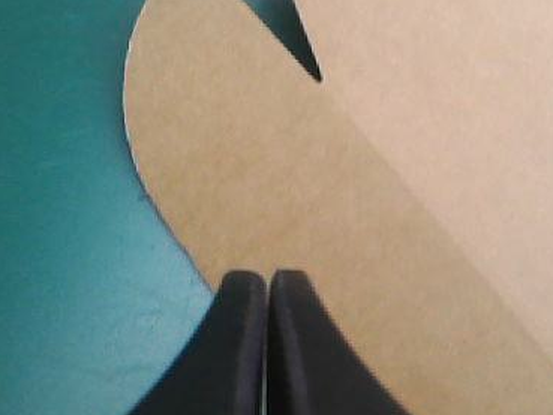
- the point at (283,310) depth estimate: 10.5 centimetres.
